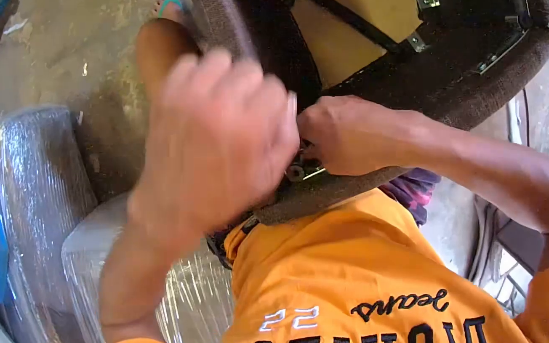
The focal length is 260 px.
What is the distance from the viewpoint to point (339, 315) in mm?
200

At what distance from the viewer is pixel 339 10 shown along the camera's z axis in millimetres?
468

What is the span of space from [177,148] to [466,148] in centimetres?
21.2

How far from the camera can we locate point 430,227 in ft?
3.561

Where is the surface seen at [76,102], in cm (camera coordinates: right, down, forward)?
(-80.9, -23.4, 78.9)

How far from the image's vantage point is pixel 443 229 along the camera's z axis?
108.5cm

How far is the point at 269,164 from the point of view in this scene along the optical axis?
15.8cm

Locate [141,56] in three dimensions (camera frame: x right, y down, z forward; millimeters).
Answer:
(-215, -170, 339)

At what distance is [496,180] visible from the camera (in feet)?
0.512

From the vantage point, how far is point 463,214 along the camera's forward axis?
40.96 inches

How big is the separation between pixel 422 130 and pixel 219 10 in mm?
218

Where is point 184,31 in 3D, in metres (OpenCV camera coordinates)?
(-0.145, -0.208, 0.337)

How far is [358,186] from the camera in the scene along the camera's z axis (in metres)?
0.270

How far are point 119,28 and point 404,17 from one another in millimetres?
919

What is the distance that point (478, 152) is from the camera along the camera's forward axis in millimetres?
166

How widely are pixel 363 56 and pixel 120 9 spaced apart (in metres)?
0.860

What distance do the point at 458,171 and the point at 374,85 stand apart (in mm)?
422
